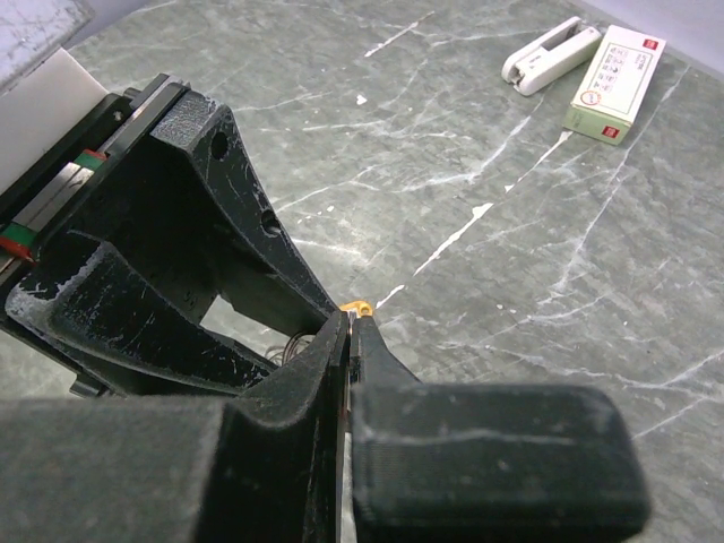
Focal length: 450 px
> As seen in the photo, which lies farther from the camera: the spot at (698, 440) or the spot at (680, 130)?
The spot at (680, 130).
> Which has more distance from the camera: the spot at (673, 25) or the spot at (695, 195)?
The spot at (673, 25).
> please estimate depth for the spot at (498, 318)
0.357 meters.
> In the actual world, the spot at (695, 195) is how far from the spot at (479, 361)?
0.252 meters.
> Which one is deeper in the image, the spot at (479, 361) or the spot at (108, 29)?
The spot at (108, 29).
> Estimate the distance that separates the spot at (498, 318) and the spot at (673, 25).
0.393 meters.
